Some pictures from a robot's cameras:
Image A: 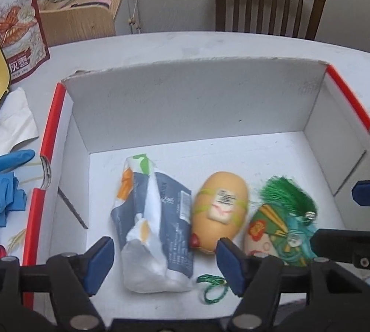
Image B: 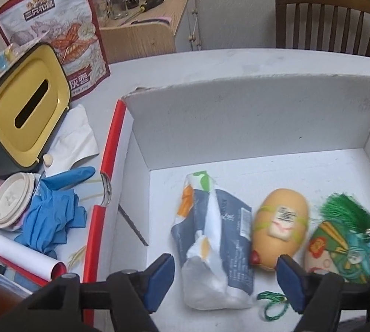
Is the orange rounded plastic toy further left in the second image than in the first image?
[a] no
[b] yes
a
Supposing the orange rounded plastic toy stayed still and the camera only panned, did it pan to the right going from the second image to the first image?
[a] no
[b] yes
b
